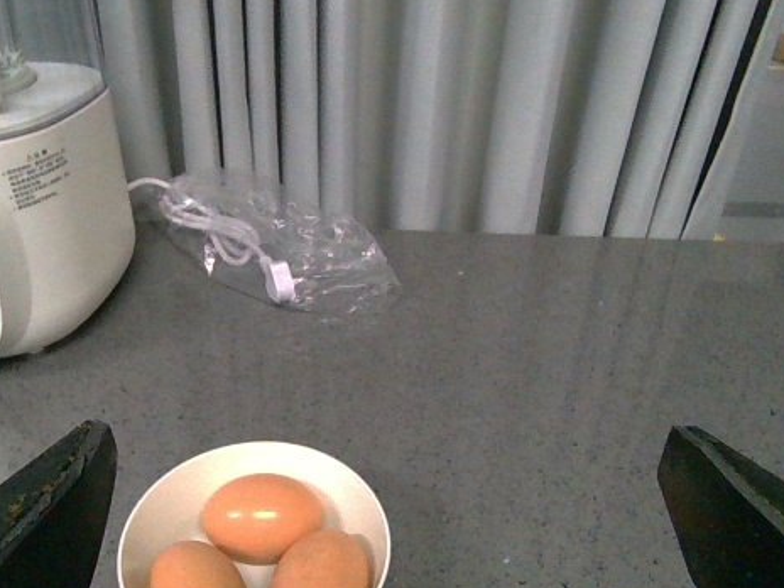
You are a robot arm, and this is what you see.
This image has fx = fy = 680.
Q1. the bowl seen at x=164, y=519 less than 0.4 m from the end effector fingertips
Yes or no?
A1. Yes.

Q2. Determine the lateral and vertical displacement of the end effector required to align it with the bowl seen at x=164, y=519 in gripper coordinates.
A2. Left by 0.083 m / down by 0.184 m.

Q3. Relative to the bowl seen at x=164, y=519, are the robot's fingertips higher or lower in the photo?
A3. Higher.

